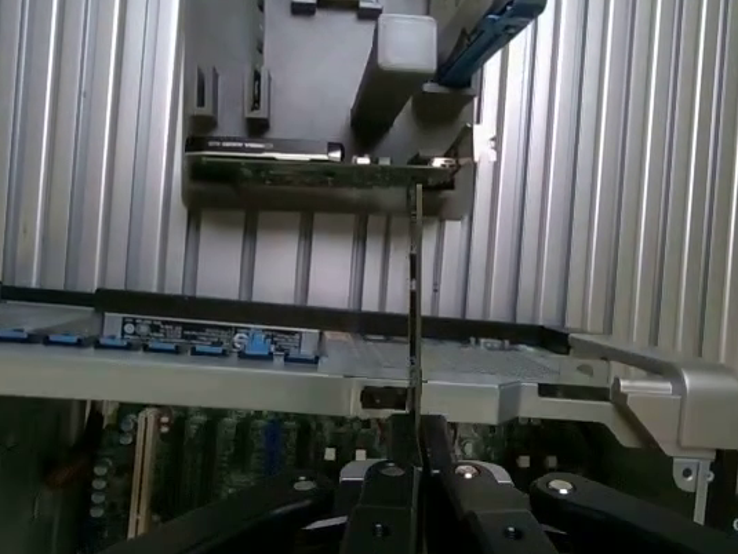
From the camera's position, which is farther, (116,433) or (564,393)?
(116,433)

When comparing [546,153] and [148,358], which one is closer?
[148,358]

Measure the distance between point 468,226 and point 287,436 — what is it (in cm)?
19.7

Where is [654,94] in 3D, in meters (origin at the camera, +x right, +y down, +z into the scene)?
(0.225, -0.144, 0.423)

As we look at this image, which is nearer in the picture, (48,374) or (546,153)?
(48,374)

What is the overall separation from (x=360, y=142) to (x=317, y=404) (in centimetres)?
22.1

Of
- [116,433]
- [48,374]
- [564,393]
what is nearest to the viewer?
[48,374]

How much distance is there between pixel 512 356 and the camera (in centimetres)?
33.2

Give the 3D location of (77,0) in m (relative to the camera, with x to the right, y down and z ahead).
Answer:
(-0.201, -0.191, 0.370)

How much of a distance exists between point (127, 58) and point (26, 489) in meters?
0.28

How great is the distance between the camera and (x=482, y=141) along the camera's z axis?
27.3cm

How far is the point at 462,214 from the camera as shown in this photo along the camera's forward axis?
1.307 ft

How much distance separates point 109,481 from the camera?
1.164 ft

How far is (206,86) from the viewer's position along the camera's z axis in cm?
35.9

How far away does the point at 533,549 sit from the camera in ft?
0.26

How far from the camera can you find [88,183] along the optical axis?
0.37 meters

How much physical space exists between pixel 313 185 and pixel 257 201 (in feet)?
0.14

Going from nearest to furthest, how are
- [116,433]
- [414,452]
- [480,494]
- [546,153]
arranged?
[480,494]
[414,452]
[116,433]
[546,153]

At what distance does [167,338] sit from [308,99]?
0.19m

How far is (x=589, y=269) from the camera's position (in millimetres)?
413

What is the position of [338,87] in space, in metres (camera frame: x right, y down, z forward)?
(-0.022, -0.135, 0.384)

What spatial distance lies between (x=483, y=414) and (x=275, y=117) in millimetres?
252

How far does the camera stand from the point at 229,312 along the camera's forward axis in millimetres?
372
